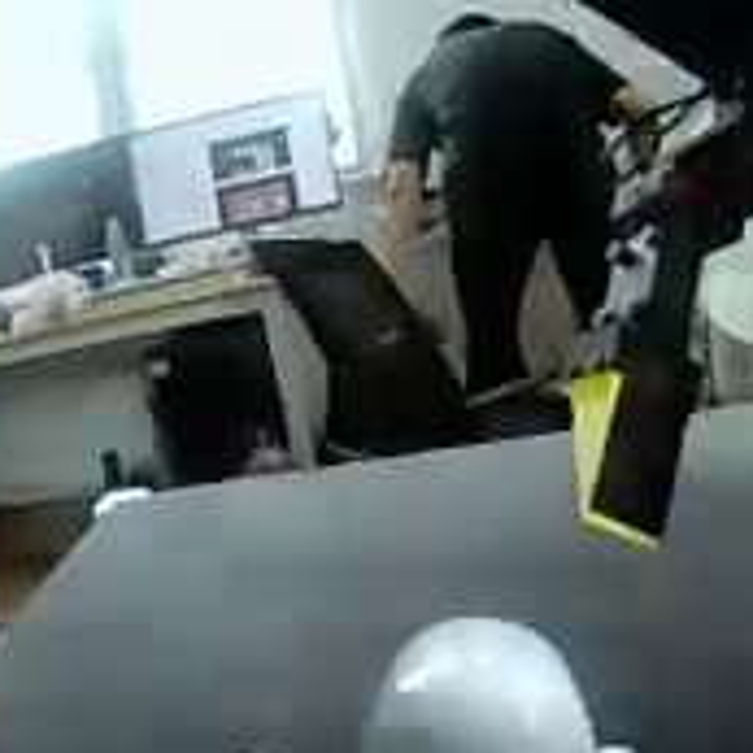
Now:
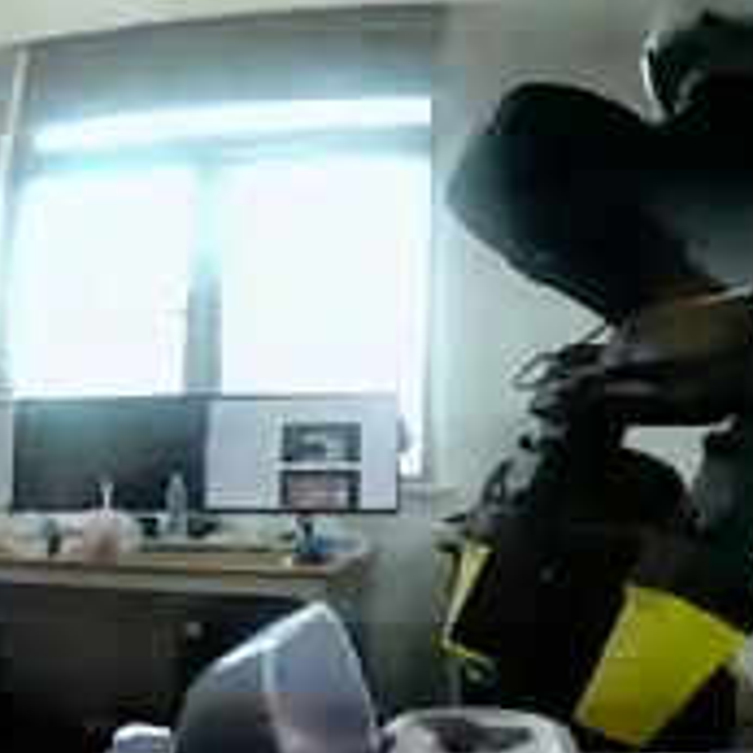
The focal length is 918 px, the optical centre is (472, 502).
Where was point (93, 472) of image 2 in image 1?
[28, 240]
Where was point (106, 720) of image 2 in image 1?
[91, 475]
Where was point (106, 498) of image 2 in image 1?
[46, 262]
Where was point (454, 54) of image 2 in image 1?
out of view
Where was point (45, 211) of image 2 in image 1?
out of view
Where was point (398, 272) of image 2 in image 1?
out of view
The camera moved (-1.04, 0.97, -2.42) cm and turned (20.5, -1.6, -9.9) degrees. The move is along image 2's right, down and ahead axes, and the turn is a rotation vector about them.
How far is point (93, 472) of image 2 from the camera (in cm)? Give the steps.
In image 1: (28, 240)
Lens distortion: too large to triangulate
Depth by eye ≈ 249.2 cm
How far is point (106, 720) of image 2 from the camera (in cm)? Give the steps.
In image 1: (91, 475)
Lens distortion: too large to triangulate
Depth by eye ≈ 282.4 cm
